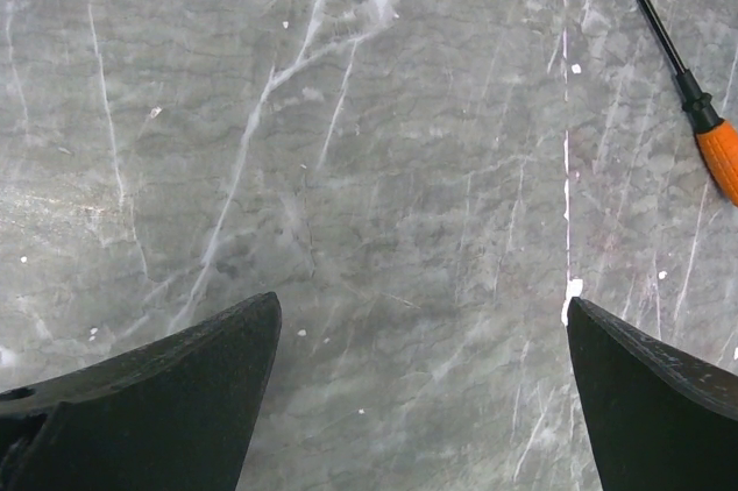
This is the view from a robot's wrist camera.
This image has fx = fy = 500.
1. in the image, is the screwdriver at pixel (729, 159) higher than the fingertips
yes
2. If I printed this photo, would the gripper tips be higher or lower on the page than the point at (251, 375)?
higher
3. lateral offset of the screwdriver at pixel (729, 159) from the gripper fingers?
right 7.7 in
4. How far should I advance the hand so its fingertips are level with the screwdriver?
about 7.0 in
